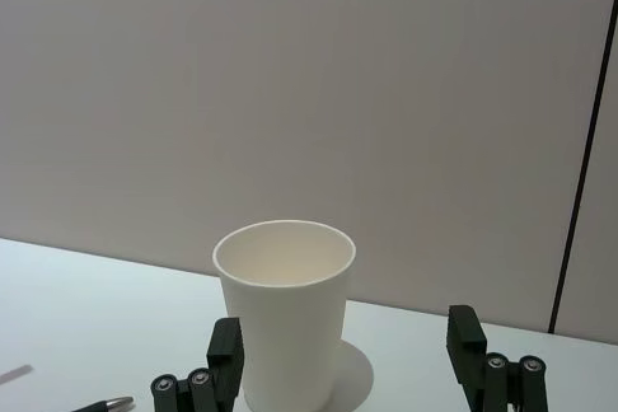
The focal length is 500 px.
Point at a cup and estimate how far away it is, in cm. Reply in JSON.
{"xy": [282, 268], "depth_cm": 35.9}
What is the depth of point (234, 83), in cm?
41.6
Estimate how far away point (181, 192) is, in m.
0.475
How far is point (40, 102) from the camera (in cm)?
48.2
